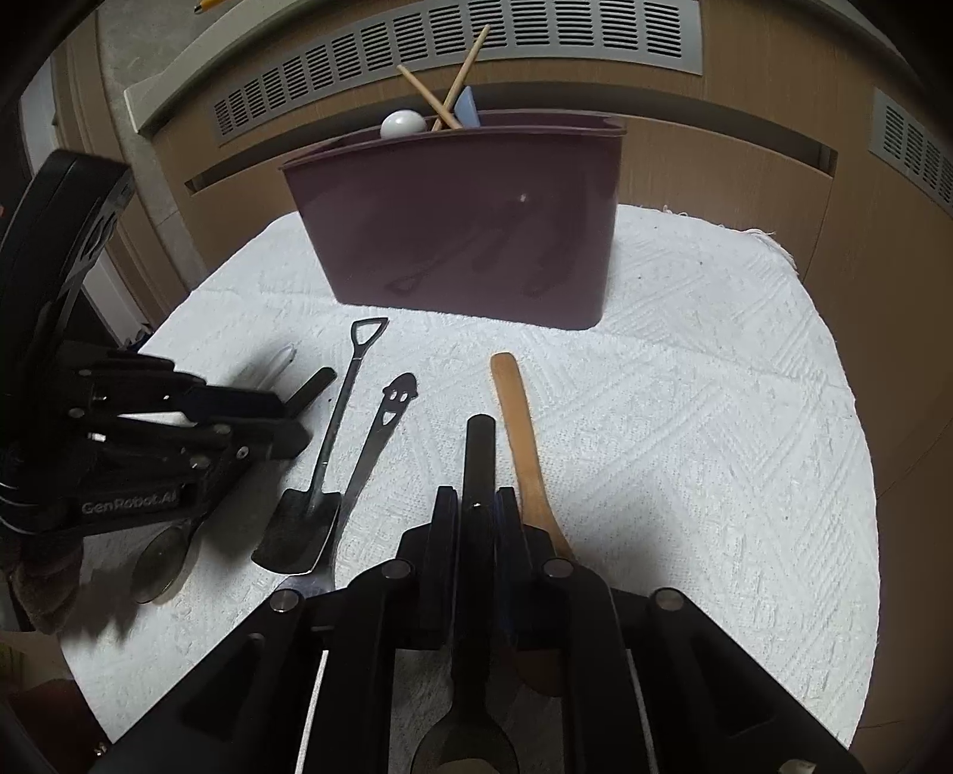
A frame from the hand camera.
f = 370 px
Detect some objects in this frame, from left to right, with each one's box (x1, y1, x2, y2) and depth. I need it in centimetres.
metal shovel spoon: [251, 318, 388, 576], 12.1 cm
purple plastic bin: [282, 111, 625, 329], 14.9 cm
white round object: [380, 110, 426, 139], 13.0 cm
metal shovel spoon: [411, 415, 519, 774], 12.7 cm
light blue plastic object: [454, 86, 481, 128], 16.6 cm
wooden stick: [490, 352, 574, 559], 12.4 cm

